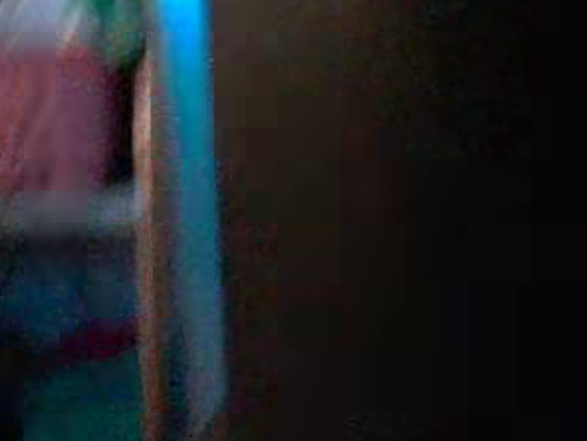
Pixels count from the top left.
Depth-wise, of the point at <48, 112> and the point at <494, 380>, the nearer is the point at <494, 380>.
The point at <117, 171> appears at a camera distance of 0.659 m.
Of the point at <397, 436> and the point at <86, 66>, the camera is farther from the point at <86, 66>.
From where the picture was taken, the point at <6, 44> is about 0.582 m away.
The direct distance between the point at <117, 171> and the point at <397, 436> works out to 0.633 m.
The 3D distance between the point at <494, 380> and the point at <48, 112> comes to 0.600 m.
